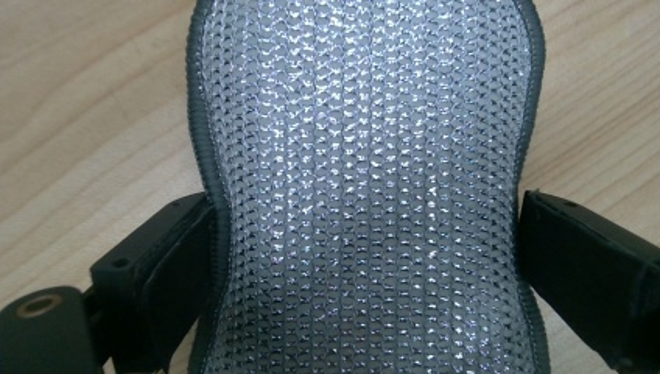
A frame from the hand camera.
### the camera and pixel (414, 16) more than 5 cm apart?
yes

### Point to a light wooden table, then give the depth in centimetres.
(86, 100), 10.5 cm

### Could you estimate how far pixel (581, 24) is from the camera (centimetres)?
10.7

